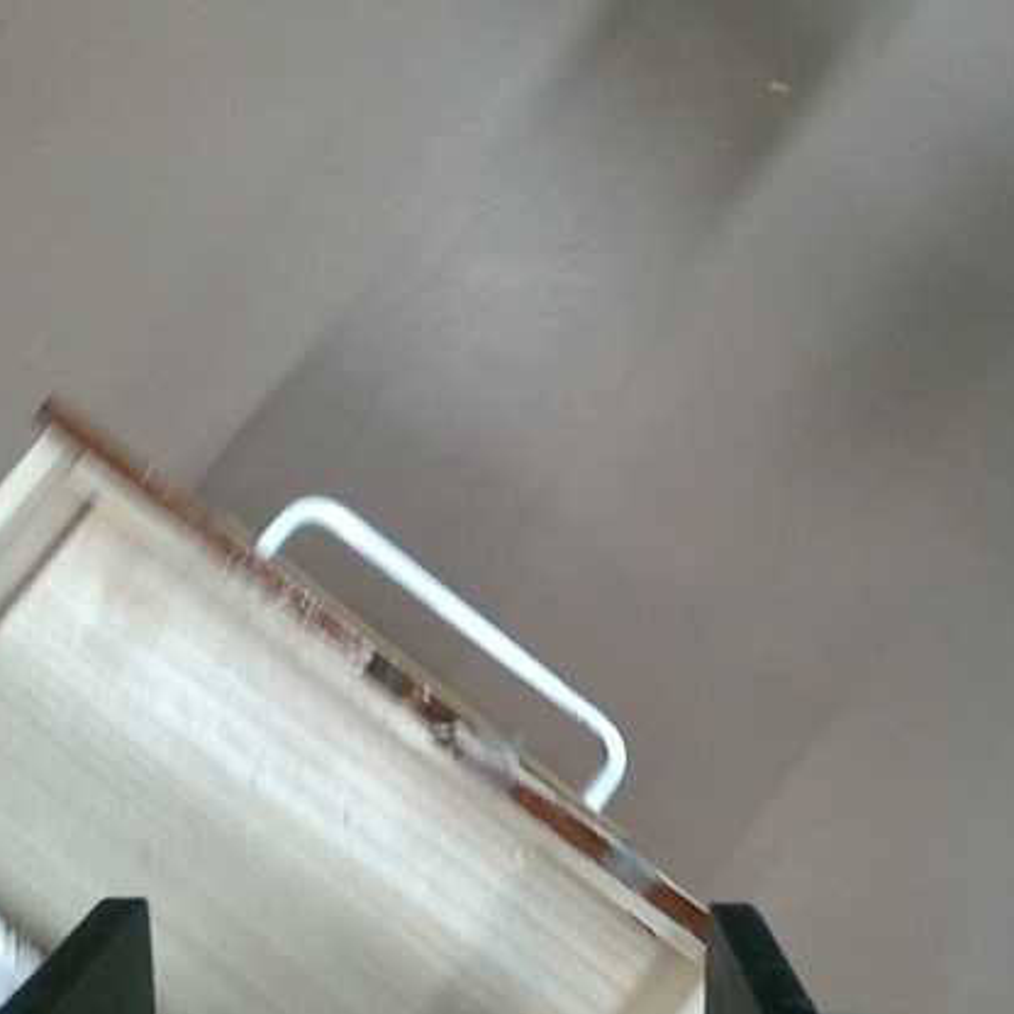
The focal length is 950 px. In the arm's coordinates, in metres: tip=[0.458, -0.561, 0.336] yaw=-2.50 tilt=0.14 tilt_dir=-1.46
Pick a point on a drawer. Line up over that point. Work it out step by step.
Drawer: pixel (262, 805)
Where the gripper would land: (425, 766)
Gap right in the picture ≈ -0.067 m
Gap up in the picture ≈ -0.014 m
Picture right, in the arm's axes = (cos(yaw), sin(yaw)) = (cos(-2.50), sin(-2.50)) = (-0.801, -0.598)
Picture up, in the arm's axes = (-sin(yaw), cos(yaw)) = (0.598, -0.801)
Move = gap right × picture right + gap up × picture up = -0.067 × (-0.801, -0.598) + (-0.014) × (0.598, -0.801) = (0.045, 0.051) m
Goal = tip + move = (0.458, -0.561) + (0.045, 0.051) = (0.503, -0.510) m
Length of the move = √(0.045² + 0.051²) = 0.068 m
Already lined up (within 0.02 m)? 0.068 ≥ 0.02, so no
